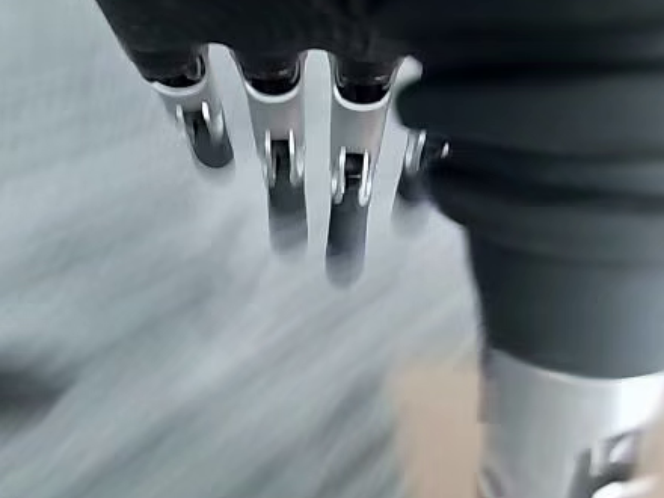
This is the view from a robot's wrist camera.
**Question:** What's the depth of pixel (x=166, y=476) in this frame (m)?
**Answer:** 0.546

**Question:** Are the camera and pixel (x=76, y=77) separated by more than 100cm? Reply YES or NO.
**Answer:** NO

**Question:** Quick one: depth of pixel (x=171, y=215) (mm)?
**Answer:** 622

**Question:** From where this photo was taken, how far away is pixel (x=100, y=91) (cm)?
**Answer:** 61.1

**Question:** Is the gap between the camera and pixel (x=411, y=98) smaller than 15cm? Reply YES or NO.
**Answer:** YES

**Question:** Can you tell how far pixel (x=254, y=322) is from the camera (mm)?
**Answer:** 651

